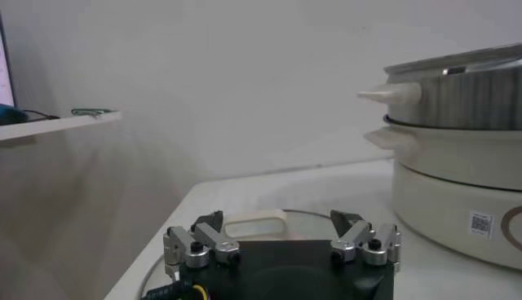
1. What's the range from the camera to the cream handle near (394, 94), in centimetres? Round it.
About 31 centimeters
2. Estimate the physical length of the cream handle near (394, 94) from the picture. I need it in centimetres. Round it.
About 8 centimeters
